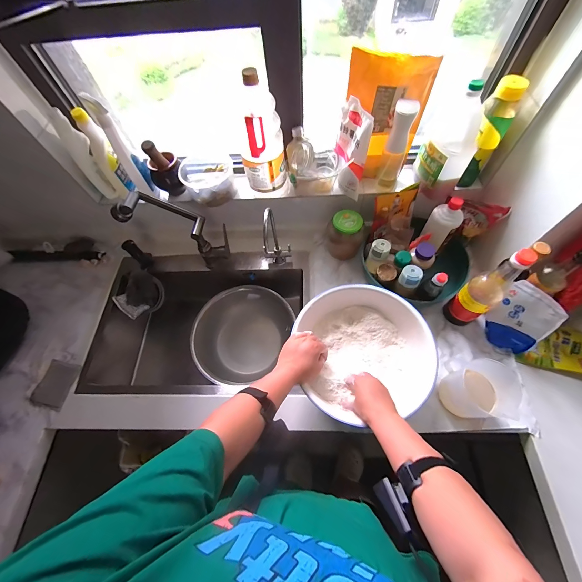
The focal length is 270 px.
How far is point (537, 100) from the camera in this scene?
0.591 metres

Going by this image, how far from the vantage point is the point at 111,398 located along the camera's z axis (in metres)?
0.721

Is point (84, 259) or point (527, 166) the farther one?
point (84, 259)

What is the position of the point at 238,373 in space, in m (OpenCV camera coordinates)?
(-0.172, 0.273, 0.889)

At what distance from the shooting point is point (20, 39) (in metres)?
0.547

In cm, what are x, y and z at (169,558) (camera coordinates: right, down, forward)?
(-9.6, 21.3, 21.5)

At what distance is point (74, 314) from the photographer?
0.812 m

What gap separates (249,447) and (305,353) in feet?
0.704

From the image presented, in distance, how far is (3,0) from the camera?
513mm

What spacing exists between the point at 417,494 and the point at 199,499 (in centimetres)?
28.1

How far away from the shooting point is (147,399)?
711 mm

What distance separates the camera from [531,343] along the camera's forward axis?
0.646 meters

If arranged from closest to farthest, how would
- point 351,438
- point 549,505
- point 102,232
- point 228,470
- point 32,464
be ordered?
point 228,470, point 549,505, point 32,464, point 102,232, point 351,438

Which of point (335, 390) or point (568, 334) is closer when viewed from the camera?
point (335, 390)

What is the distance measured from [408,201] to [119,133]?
76.0 centimetres

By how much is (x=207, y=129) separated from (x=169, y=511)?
125.7 cm

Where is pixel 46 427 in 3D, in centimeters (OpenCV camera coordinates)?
(-61.6, 34.3, 67.9)

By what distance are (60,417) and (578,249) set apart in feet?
4.130

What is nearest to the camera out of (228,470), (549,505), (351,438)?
(228,470)

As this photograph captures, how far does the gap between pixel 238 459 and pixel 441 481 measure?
27.7 cm

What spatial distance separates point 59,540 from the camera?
20.6 centimetres

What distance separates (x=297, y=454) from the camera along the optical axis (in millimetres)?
1241

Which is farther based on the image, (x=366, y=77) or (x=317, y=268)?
(x=317, y=268)
